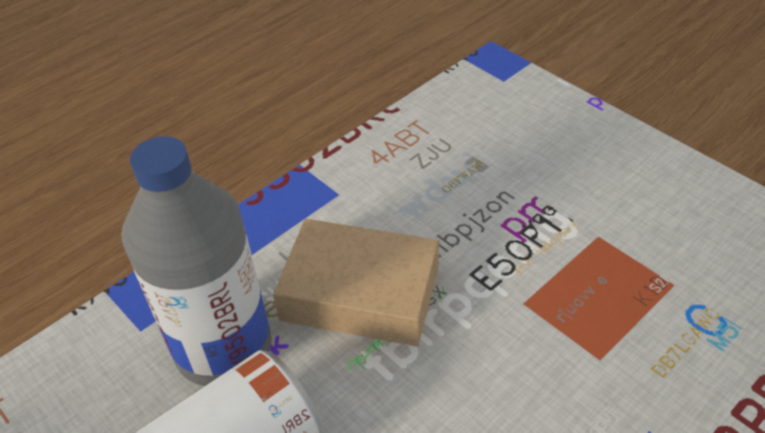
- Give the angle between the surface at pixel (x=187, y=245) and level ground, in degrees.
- 59 deg
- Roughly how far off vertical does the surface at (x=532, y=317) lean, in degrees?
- 90 deg
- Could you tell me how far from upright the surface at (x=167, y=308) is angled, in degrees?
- 0 deg
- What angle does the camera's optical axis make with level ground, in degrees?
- 48 deg
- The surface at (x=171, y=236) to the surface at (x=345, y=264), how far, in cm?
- 15cm
